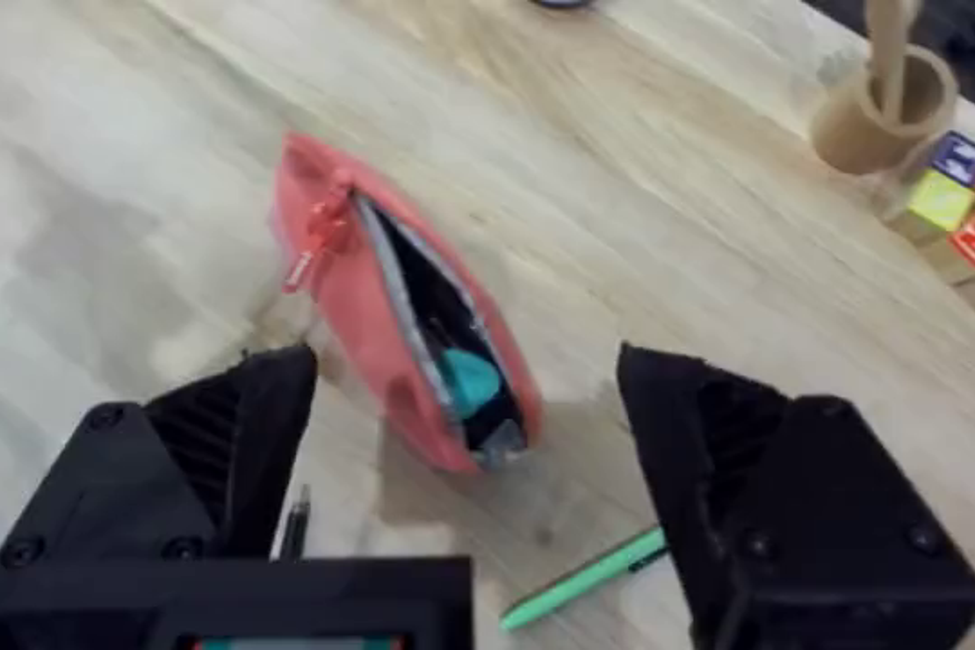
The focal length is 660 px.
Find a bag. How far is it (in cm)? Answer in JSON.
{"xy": [401, 325], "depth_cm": 33.8}
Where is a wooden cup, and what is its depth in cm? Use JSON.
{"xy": [889, 109], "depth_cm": 39.1}
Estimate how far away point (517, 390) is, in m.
0.346
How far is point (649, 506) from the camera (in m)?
0.405
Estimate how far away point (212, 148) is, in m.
0.458
